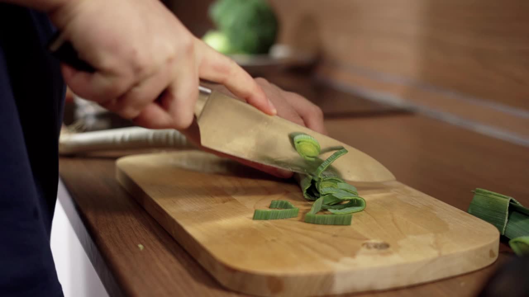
1. Am I right that the knife handle at (x=81, y=65) is closer to the camera than the point at (x=482, y=33), or not? Return a boolean.
true
2. Work out how far the chef's knife at (x=258, y=133) is from the camera's viewpoint. Use a full sentence.
The camera is separated from the chef's knife at (x=258, y=133) by 74.6 cm.
3. How far off is the chopped green onion slice at (x=329, y=219) from whoever took this picture? Use a full sentence.
From where the picture was taken, the chopped green onion slice at (x=329, y=219) is about 68.3 cm away.
4. So how far is the knife handle at (x=81, y=65) from the chef's knife at (x=258, y=133)? Use a full sentence.
The distance from the knife handle at (x=81, y=65) to the chef's knife at (x=258, y=133) is 18.2 cm.
5. How far does the camera sit from the point at (x=494, y=212)? Use a full sentence.
The distance between the lens and the point at (x=494, y=212) is 70.8 cm.
6. Compute the norm of the vector from the point at (x=494, y=212) to the chopped green onion slice at (x=329, y=219). Use a full sentence.
As the crow flies, the point at (x=494, y=212) to the chopped green onion slice at (x=329, y=219) is 14.1 cm.
7. The point at (x=325, y=166) is how far from the point at (x=482, y=33)? Use a full sentence.
The 3D distance between the point at (x=482, y=33) and the point at (x=325, y=166) comes to 47.4 cm.
8. Tell me the distance from the viewpoint to the point at (x=510, y=66). Use a full sentence.
The camera sees the point at (x=510, y=66) at a depth of 106.4 cm.
